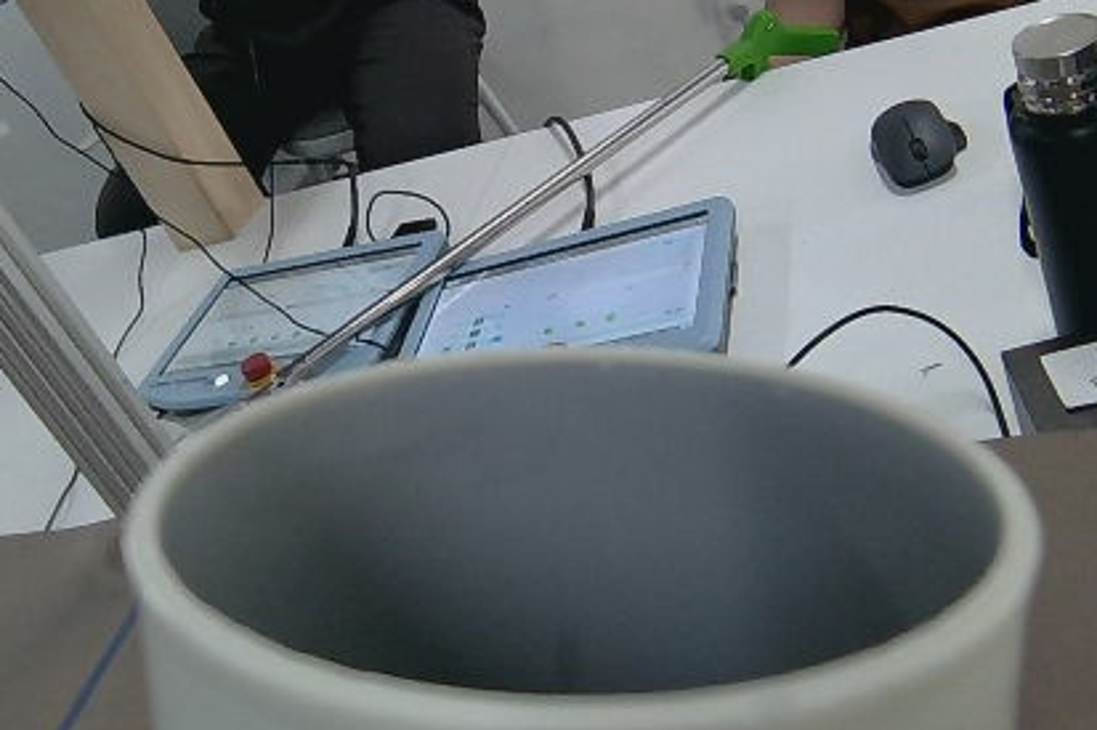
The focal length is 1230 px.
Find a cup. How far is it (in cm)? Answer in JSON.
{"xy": [559, 633], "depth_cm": 15.8}
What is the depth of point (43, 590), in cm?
88.5
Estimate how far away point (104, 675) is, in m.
0.779
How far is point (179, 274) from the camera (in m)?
1.504
